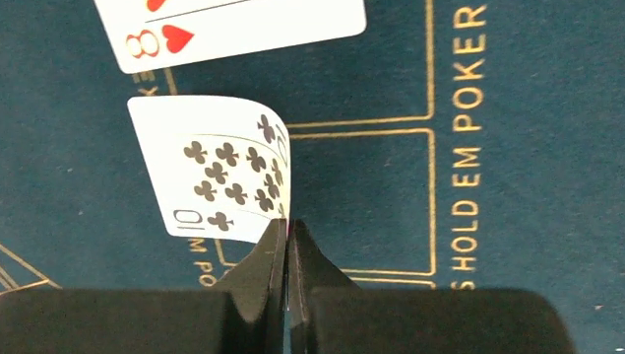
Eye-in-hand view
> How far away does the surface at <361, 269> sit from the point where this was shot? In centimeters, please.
Around 16.9 cm
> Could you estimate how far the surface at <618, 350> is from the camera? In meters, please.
Around 0.159 m
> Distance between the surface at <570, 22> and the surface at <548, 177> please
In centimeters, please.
Around 4.6 cm
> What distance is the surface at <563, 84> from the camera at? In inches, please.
Around 4.7 in
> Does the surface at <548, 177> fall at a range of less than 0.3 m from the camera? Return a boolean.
True
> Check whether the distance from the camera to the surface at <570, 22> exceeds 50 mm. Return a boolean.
True
